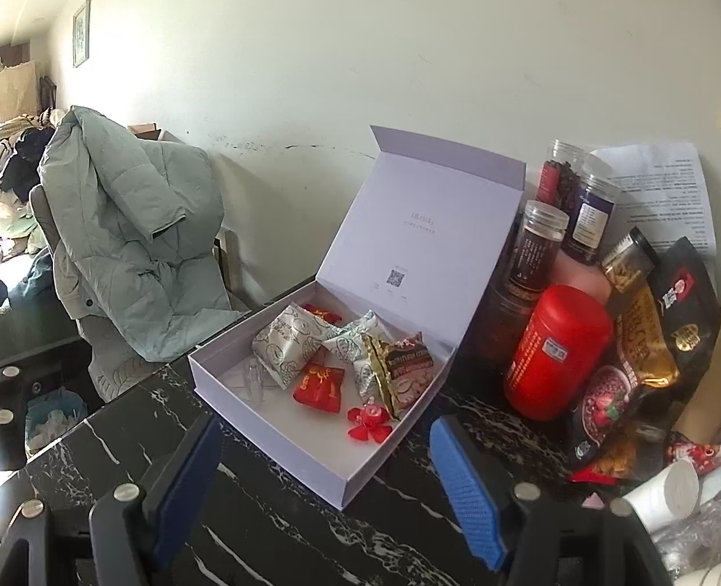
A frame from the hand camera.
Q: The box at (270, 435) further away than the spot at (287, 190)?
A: Nope.
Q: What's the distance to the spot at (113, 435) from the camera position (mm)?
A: 303
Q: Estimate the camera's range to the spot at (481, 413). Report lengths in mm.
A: 406
